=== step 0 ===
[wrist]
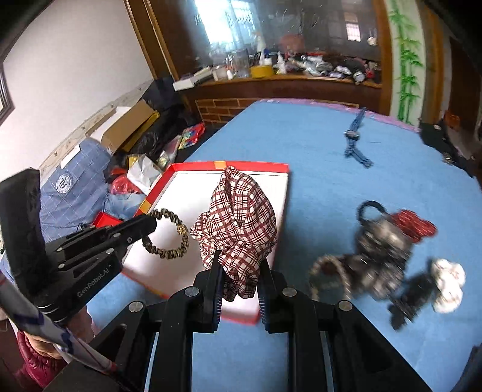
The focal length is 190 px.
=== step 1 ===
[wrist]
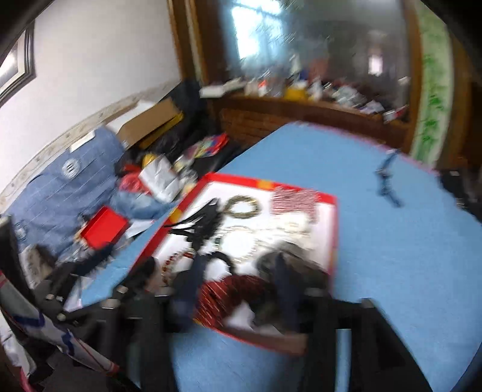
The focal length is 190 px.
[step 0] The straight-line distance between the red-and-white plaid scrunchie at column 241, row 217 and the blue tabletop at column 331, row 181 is 26.5 centimetres.
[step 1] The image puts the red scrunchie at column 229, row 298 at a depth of 16.9 centimetres.
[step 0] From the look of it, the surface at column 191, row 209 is 32.4 centimetres from the camera.
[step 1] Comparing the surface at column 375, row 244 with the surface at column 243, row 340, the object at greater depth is the surface at column 375, row 244.
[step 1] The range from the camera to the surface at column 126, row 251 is 29.4 centimetres.
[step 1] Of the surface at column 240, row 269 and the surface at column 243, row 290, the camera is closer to the surface at column 243, row 290.
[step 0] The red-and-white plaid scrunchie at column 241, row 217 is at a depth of 10.6 centimetres.
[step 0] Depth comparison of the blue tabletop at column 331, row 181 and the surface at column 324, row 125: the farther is the surface at column 324, row 125.
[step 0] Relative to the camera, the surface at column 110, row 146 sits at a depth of 82.2 centimetres.
